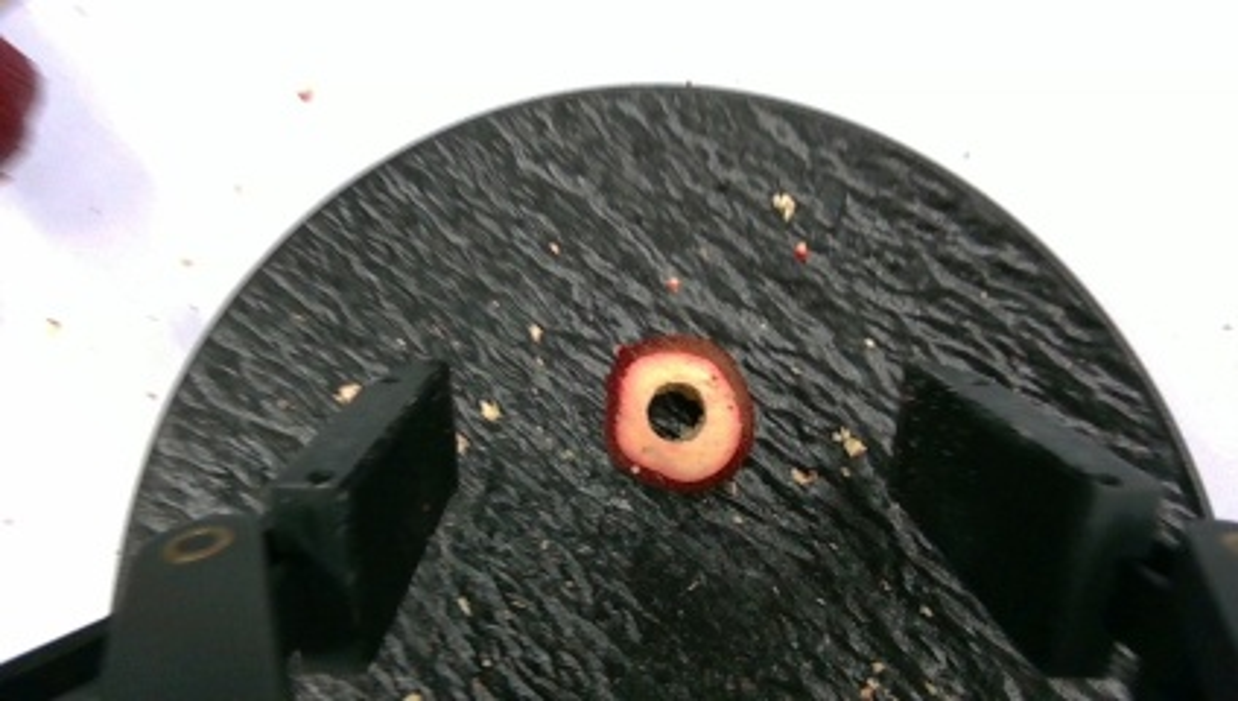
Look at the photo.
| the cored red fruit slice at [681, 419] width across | 2.7 cm. |
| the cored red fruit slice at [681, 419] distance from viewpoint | 12.1 cm. |
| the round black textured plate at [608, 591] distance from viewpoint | 13.2 cm. |
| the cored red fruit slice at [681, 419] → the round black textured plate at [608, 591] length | 4.1 cm. |
